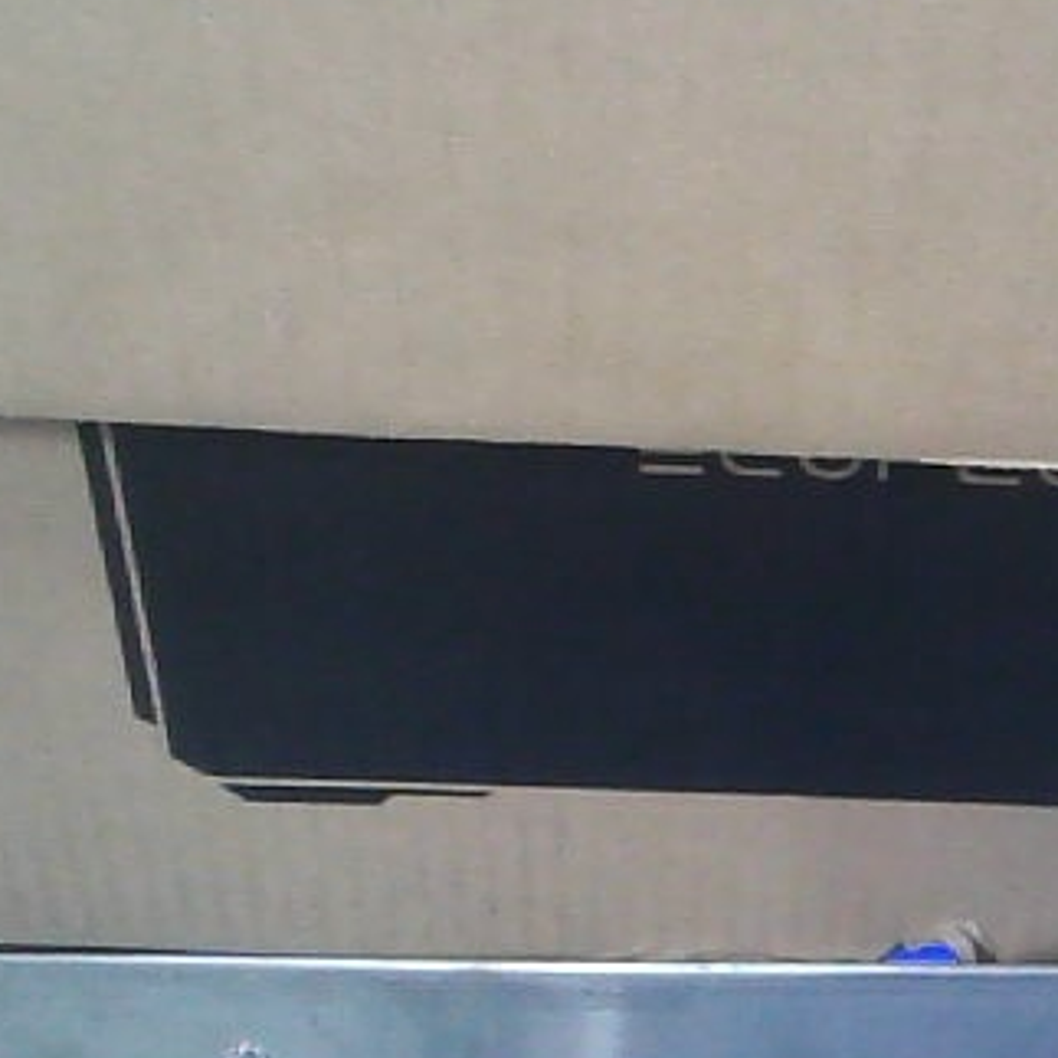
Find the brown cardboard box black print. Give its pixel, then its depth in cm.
(227, 440), 24.6 cm
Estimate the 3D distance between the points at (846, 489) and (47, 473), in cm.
12.3
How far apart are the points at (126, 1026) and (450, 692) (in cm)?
10.9
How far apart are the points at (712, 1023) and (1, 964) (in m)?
0.135
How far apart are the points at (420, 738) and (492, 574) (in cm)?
3.7
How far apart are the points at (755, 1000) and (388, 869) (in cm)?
7.2
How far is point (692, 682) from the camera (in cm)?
26.9
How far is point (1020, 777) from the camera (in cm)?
27.8
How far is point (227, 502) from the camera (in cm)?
25.1
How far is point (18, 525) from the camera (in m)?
0.254
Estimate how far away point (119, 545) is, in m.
0.255
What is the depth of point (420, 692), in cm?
27.0
